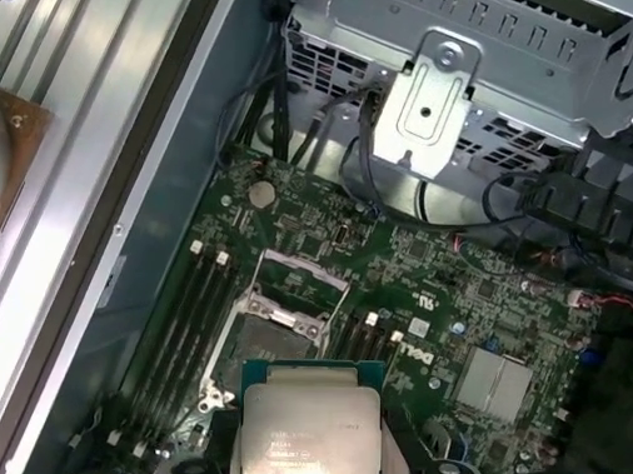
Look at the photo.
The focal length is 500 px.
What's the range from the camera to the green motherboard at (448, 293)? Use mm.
About 375 millimetres from the camera.
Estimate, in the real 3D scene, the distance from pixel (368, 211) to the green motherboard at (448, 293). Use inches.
Straight line: 3.3 inches.
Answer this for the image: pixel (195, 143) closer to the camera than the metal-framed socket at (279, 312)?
yes
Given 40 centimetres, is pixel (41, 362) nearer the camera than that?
yes
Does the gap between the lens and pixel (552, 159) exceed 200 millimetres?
yes
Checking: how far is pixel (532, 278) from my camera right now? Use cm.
It's 37.9 centimetres away.
